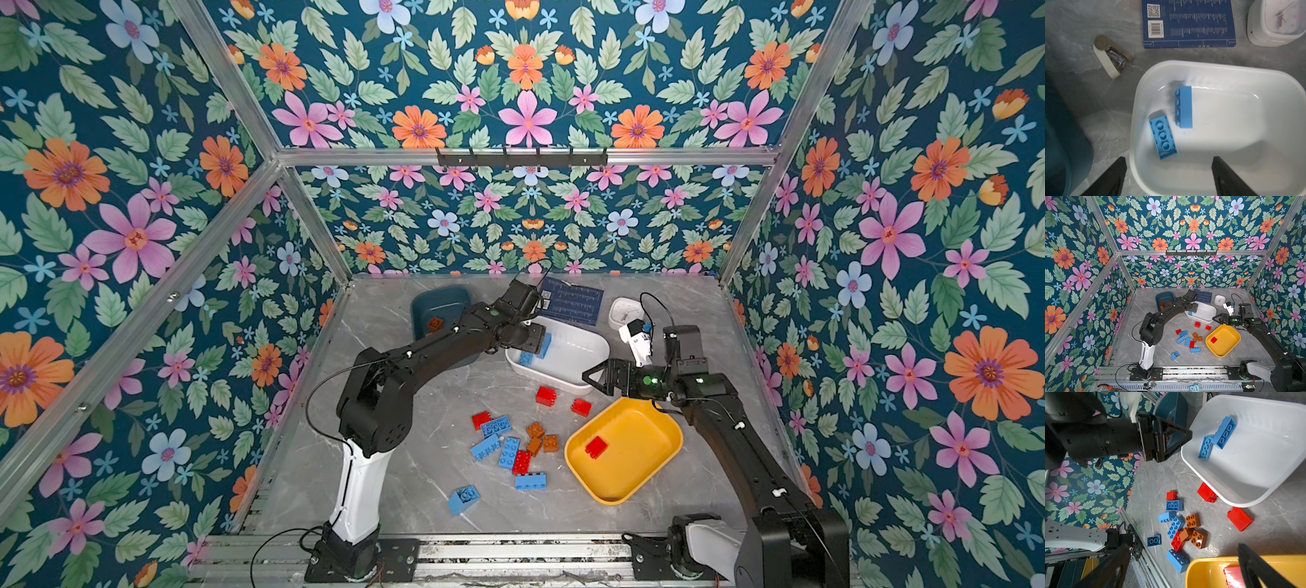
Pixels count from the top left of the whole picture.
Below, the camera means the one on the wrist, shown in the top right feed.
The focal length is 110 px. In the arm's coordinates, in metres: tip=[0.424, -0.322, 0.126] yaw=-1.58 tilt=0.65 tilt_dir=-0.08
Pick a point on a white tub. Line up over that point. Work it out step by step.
White tub: at (1275, 77)
Spot straight below the gripper: (1166, 143)
Gap right in the picture ≈ 0.165 m
Gap up in the picture ≈ 0.096 m
Picture right, in the arm's axes = (cos(yaw), sin(yaw)) = (cos(-1.58), sin(-1.58)) = (-0.009, -1.000)
Picture up, in the arm's axes = (-sin(yaw), cos(yaw)) = (1.000, -0.009)
Move = gap right × picture right + gap up × picture up = 0.165 × (-0.009, -1.000) + 0.096 × (1.000, -0.009) = (0.095, -0.166) m
Goal = tip + move = (0.424, -0.322) + (0.095, -0.166) = (0.519, -0.488) m
Distance to move = √(0.095² + (-0.166)²) = 0.191 m
Lined up already (within 0.02 m)? 0.191 ≥ 0.02, so no
